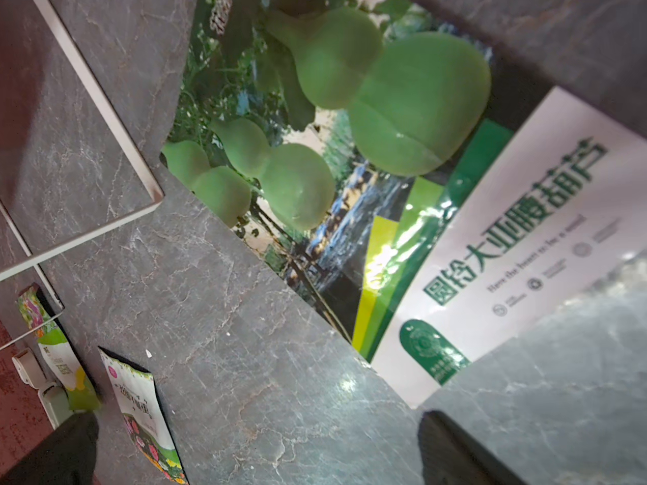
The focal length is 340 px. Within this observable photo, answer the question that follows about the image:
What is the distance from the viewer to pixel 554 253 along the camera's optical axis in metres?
0.128

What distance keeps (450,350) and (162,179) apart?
0.174m

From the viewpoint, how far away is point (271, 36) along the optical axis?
135 mm

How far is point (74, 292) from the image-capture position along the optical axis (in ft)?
1.078

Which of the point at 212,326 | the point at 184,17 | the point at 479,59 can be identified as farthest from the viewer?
the point at 212,326

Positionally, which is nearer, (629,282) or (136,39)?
(629,282)

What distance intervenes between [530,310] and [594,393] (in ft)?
0.112

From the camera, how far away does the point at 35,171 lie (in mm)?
271

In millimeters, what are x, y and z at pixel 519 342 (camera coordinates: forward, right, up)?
(144, 69, -34)

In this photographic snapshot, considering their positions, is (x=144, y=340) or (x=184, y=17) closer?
(x=184, y=17)

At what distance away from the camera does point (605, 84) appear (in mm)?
107

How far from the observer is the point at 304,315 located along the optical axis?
0.189 meters

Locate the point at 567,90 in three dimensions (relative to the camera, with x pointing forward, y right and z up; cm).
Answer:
(11.0, 6.5, 3.9)

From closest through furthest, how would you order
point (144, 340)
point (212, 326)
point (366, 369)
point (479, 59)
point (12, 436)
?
point (479, 59), point (366, 369), point (212, 326), point (144, 340), point (12, 436)

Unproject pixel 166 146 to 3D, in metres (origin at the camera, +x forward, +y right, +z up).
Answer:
(0.178, -0.089, 0.050)

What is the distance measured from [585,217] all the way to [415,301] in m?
0.060

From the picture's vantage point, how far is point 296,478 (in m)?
0.251

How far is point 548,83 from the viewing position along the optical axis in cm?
11.1

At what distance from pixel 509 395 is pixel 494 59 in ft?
0.381

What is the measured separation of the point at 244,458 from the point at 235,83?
10.52 inches

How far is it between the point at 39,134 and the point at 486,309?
0.331 metres

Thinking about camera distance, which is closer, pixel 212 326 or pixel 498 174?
pixel 498 174

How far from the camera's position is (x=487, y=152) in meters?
0.123
